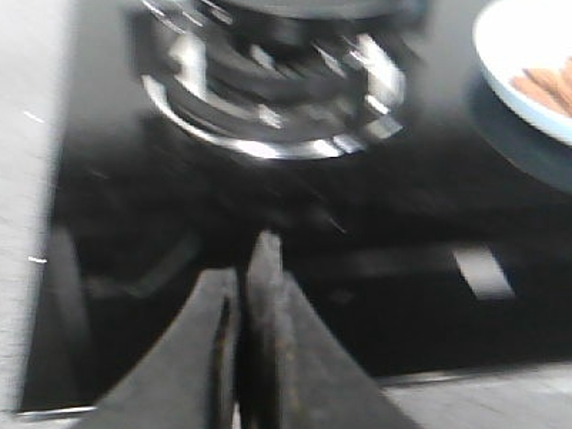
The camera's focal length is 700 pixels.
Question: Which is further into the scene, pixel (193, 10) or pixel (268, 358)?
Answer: Pixel (193, 10)

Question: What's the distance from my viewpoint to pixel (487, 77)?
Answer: 48.8 centimetres

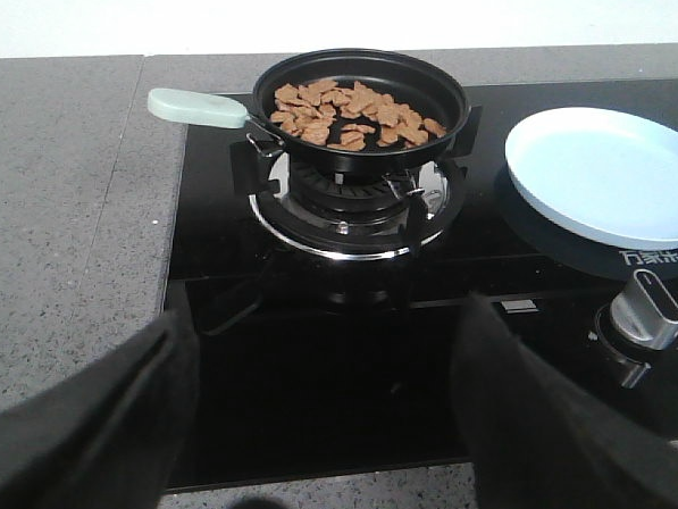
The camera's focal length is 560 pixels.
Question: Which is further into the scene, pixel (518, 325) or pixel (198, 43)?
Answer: Pixel (198, 43)

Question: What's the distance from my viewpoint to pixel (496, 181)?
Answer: 48.8 centimetres

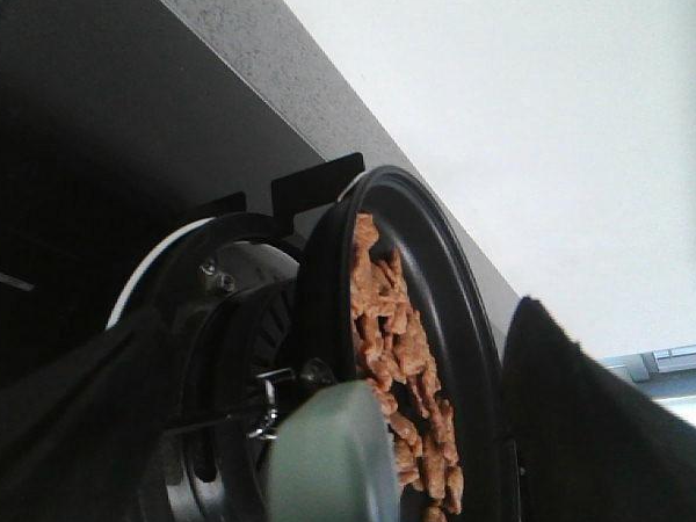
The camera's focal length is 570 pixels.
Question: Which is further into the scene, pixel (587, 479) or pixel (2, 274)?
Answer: Pixel (2, 274)

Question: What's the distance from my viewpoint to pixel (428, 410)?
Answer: 23.3 centimetres

